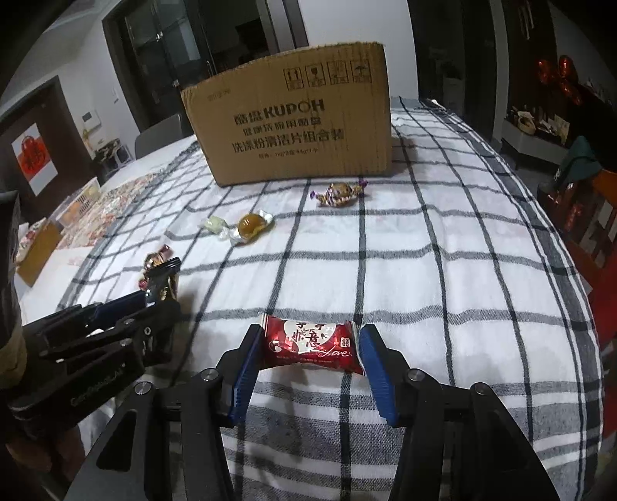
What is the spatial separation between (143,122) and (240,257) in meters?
2.223

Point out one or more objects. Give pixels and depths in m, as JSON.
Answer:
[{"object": "purple-wrapped candy", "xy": [339, 194], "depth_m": 0.217}, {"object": "red heart-print candy", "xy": [312, 343], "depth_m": 0.112}, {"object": "brown cardboard box", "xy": [292, 135], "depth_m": 0.227}]

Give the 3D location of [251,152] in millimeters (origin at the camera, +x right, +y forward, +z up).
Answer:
(-72, 254, 134)

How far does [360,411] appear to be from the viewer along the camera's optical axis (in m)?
0.109

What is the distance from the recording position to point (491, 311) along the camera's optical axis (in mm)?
126

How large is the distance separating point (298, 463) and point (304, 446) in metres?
0.011

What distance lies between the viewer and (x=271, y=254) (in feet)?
0.662

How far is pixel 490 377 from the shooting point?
3.92 inches

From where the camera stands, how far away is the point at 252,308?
0.552ft

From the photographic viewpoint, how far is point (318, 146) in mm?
233

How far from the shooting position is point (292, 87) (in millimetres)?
183

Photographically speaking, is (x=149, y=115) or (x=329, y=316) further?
(x=149, y=115)

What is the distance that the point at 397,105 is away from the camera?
0.474m

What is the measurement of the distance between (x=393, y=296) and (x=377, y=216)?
8.6 centimetres

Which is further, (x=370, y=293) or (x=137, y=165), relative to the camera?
(x=137, y=165)

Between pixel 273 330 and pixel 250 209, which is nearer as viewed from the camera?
pixel 273 330

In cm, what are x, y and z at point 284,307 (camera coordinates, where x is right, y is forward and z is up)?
(-1.9, 16.4, -2.9)

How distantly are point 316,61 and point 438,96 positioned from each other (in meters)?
3.483
